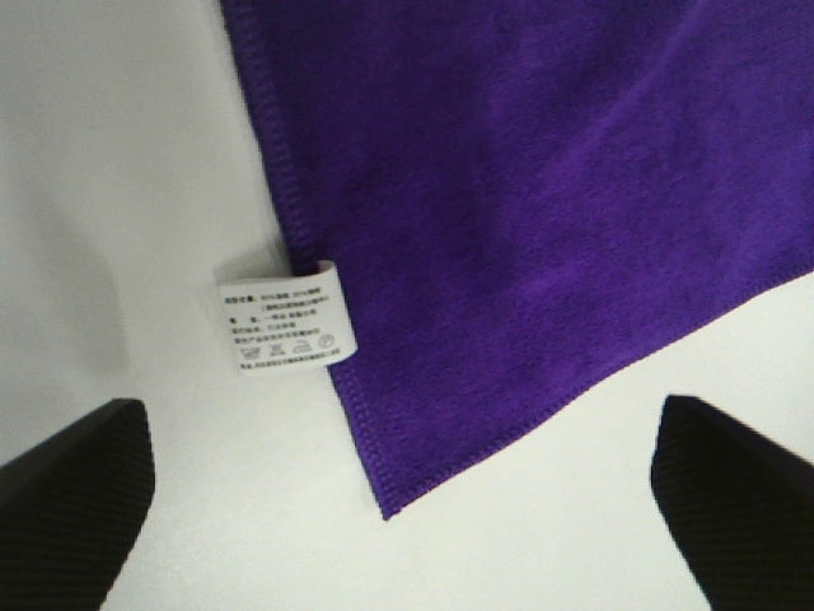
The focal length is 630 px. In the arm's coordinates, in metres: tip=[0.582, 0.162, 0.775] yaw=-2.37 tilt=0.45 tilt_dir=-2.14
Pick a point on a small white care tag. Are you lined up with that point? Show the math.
Small white care tag: at (289, 323)
Where the gripper would land: (331, 363)
Gap right in the image ≈ -0.010 m
Gap up in the image ≈ 0.011 m
Image right, in the arm's axes = (cos(yaw), sin(yaw)) = (cos(-2.37), sin(-2.37)) = (-0.717, -0.697)
Image up, in the arm's axes = (-sin(yaw), cos(yaw)) = (0.697, -0.717)
Move = gap right × image right + gap up × image up = -0.010 × (-0.717, -0.697) + 0.011 × (0.697, -0.717) = (0.015, -0.001) m
Goal = tip + move = (0.582, 0.162) + (0.015, -0.001) = (0.597, 0.161) m
Distance to move = √(0.015² + (-0.001)²) = 0.015 m
Lined up (within 0.02 m)? 0.015 < 0.02, so yes
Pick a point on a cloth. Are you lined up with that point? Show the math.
Cloth: at (541, 187)
Where the gripper would land: (331, 363)
Gap right in the image ≈ 0.067 m
Gap up in the image ≈ 0.041 m
Image right, in the arm's axes = (cos(yaw), sin(yaw)) = (cos(-2.37), sin(-2.37)) = (-0.717, -0.697)
Image up, in the arm's axes = (-sin(yaw), cos(yaw)) = (0.697, -0.717)
Move = gap right × image right + gap up × image up = 0.067 × (-0.717, -0.697) + 0.041 × (0.697, -0.717) = (-0.019, -0.076) m
Goal = tip + move = (0.582, 0.162) + (-0.019, -0.076) = (0.563, 0.086) m
Distance to move = √((-0.019)² + (-0.076)²) = 0.078 m
Lined up (within 0.02 m)? 0.078 ≥ 0.02, so no
